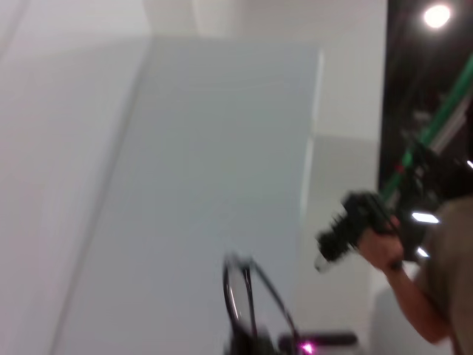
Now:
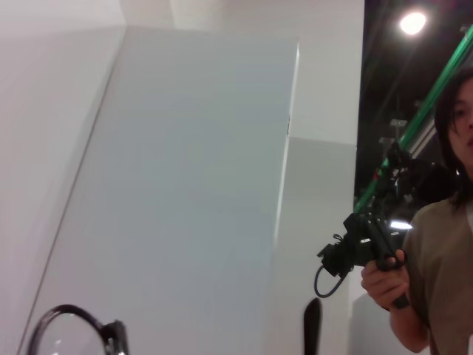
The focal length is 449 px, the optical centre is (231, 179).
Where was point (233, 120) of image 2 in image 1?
[258, 127]
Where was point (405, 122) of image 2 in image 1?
[429, 115]
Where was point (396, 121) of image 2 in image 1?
[419, 114]
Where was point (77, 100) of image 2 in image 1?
[108, 111]
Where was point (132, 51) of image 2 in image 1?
[158, 60]
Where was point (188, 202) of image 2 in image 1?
[215, 208]
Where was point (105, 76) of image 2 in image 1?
[133, 86]
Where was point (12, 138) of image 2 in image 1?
[51, 152]
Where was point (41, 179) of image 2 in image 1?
[77, 188]
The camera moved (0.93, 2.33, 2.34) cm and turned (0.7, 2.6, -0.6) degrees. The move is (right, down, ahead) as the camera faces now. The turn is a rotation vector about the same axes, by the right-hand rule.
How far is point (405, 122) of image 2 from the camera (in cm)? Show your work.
Same point in image 1: (429, 115)
Lens distortion: small
With the camera's turn undone = (429, 115) rotated by (-0.7, -2.6, 0.6) degrees = (405, 124)
Disparity in y = 124 − 122 = 2 px, too small to triangulate
Depth ≈ 500.9 cm
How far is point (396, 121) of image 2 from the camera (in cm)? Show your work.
Same point in image 1: (419, 114)
Lens distortion: small
With the camera's turn undone = (419, 114) rotated by (-0.7, -2.6, 0.6) degrees = (396, 123)
Disparity in y = 123 − 121 = 2 px, too small to triangulate
Depth ≈ 504.9 cm
